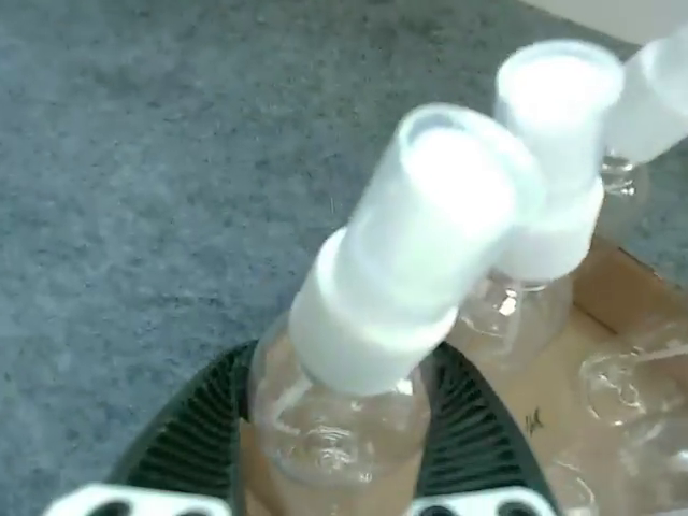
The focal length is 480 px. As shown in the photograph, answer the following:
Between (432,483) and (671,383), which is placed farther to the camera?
(671,383)

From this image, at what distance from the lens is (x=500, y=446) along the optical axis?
8.7 centimetres

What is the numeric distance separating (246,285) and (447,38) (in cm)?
19.9

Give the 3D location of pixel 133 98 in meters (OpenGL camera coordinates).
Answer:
(-0.119, 0.086, -0.260)

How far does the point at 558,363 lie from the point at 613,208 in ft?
0.287

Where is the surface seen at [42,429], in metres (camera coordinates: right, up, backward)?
(-0.118, -0.064, -0.181)

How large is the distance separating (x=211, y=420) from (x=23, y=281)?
165 mm

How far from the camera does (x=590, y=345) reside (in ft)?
0.679

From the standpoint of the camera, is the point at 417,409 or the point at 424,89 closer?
the point at 417,409

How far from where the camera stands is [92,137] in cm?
24.6

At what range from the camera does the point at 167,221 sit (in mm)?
226

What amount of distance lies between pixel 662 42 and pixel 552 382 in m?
0.136

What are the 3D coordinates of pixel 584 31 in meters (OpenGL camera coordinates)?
(0.144, 0.143, -0.307)

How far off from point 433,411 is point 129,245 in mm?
173

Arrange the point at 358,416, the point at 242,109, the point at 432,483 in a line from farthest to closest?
the point at 242,109 > the point at 358,416 > the point at 432,483

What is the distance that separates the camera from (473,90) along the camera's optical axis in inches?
10.91

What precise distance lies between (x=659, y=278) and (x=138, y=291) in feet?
0.687

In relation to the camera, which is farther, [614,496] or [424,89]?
[424,89]

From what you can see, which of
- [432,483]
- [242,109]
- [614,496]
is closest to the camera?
[432,483]

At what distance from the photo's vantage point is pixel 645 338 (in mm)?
200

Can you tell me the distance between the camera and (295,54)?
0.283 meters

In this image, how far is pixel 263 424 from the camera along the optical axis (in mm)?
106

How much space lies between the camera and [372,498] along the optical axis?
173 millimetres
